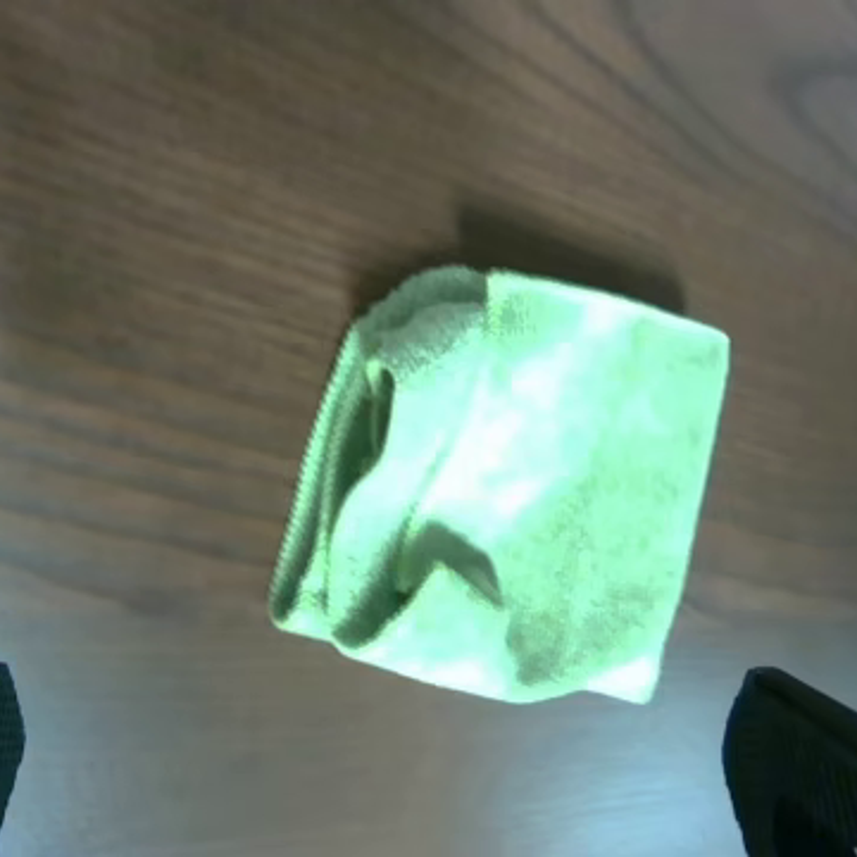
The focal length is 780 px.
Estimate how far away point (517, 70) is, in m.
0.265
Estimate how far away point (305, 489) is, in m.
0.249
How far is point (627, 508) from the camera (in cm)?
26.7
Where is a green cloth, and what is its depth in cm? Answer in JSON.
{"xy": [489, 546], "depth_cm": 26.1}
